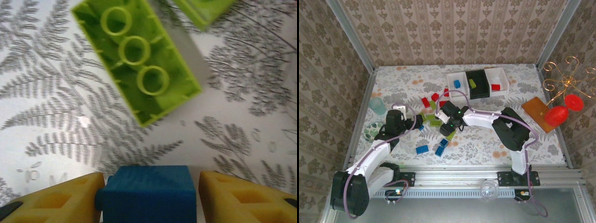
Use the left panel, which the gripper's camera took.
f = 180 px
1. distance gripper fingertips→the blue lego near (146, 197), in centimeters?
2.0 cm
